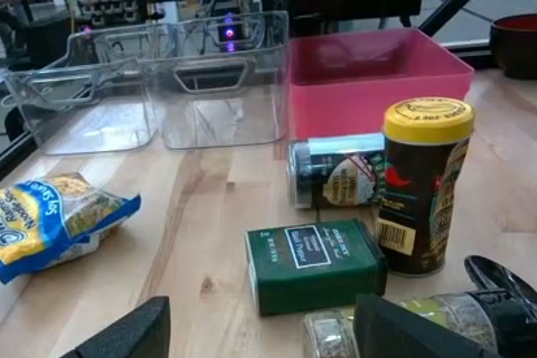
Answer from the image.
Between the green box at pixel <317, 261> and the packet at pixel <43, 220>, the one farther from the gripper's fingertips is the packet.
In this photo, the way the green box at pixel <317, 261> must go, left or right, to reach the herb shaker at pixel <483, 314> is right.
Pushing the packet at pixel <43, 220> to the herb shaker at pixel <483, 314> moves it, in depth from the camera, closer
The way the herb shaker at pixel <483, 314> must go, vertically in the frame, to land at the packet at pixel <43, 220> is up.
